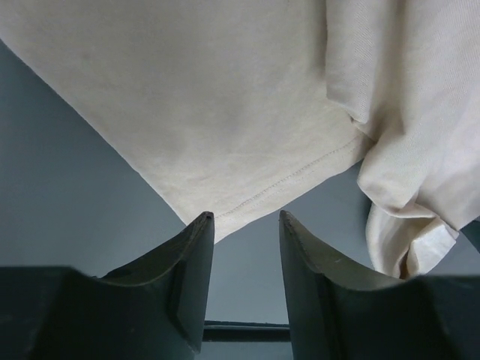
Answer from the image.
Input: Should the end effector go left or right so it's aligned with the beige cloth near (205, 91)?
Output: It's left for the beige cloth near (205, 91).
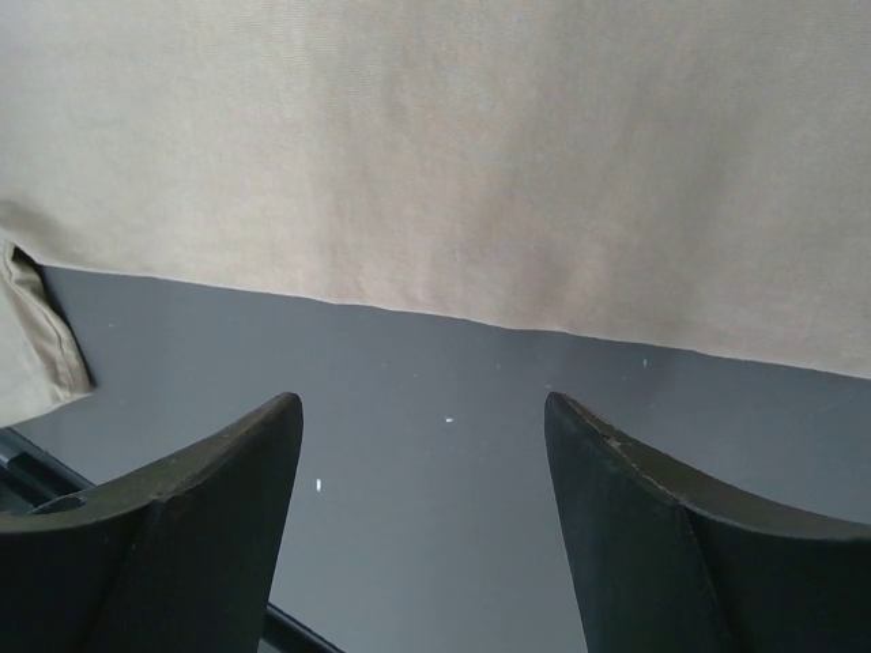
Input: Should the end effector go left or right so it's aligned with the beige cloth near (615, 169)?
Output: It's right for the beige cloth near (615, 169).
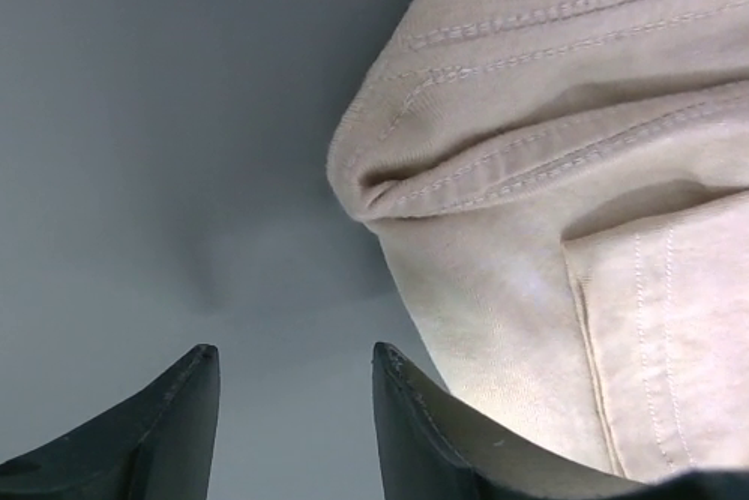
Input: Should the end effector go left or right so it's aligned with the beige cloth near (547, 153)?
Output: It's right for the beige cloth near (547, 153).
